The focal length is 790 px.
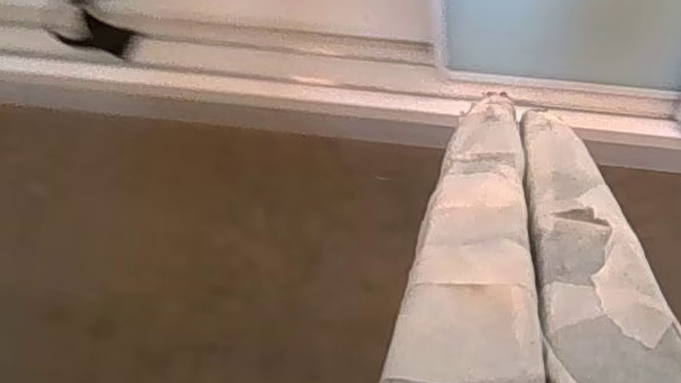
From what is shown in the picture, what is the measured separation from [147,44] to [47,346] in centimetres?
37.3

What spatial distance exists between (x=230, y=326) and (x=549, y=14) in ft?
1.613

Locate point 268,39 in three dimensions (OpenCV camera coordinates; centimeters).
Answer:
(-8.4, -18.6, 98.2)

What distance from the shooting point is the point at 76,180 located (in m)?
1.020

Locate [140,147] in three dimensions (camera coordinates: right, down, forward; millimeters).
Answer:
(-247, -56, 1029)

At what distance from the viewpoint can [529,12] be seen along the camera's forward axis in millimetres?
786

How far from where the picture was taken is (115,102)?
3.374ft

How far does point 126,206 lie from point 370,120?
12.38 inches

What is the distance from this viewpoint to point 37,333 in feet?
3.096

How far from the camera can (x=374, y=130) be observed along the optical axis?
0.969 meters

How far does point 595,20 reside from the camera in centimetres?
77.9

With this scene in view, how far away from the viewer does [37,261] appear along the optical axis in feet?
3.216

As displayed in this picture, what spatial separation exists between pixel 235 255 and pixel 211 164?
0.127 metres

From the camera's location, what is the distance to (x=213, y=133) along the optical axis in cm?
102.3

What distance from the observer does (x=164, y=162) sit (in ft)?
3.329

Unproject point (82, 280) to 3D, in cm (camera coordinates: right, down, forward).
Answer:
(-29.5, 10.4, 96.2)

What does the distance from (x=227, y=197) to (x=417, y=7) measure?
1.082 feet
